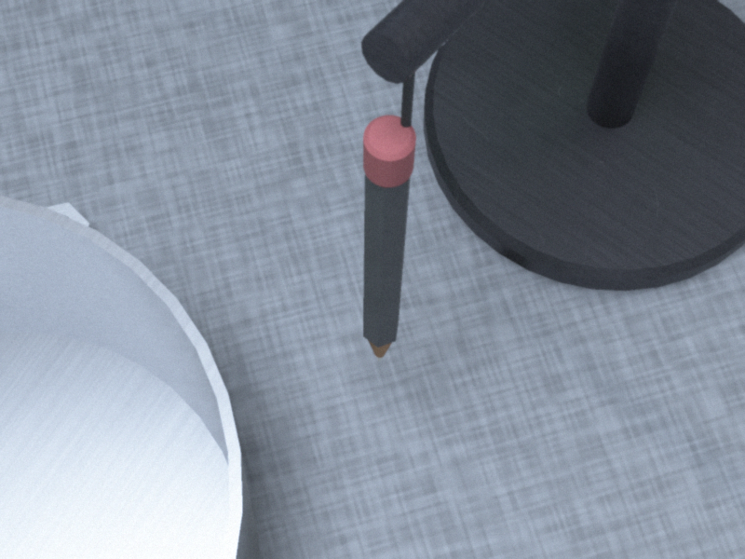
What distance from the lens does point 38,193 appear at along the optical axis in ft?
1.448

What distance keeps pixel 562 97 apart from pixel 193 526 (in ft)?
0.636

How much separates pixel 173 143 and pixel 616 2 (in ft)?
0.554

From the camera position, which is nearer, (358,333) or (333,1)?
(358,333)

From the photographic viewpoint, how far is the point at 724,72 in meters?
0.448

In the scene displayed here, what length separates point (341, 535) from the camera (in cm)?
39.5

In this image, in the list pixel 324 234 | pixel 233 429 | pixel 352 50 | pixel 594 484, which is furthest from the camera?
pixel 352 50

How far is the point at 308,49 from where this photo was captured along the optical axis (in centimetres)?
46.7

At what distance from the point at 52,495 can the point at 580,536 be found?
166 mm

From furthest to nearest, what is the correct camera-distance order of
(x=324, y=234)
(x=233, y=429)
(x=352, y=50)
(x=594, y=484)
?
(x=352, y=50), (x=324, y=234), (x=594, y=484), (x=233, y=429)

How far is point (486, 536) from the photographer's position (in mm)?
395

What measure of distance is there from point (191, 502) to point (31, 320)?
7.9 centimetres

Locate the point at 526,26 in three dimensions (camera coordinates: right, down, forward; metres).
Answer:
(0.056, -0.091, 0.455)

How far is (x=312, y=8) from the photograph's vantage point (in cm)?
47.4

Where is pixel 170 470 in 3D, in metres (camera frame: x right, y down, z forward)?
(-0.064, 0.060, 0.398)

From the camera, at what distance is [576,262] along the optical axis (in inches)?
16.45

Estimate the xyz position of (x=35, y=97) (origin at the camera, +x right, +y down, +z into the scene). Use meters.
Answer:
(-0.122, -0.066, 0.457)

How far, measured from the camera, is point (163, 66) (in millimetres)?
463

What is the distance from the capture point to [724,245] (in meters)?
0.422

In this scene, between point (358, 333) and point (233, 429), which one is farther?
point (358, 333)

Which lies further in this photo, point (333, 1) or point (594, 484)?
point (333, 1)

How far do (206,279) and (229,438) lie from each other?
129 mm

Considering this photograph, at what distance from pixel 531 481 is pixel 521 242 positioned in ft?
0.259
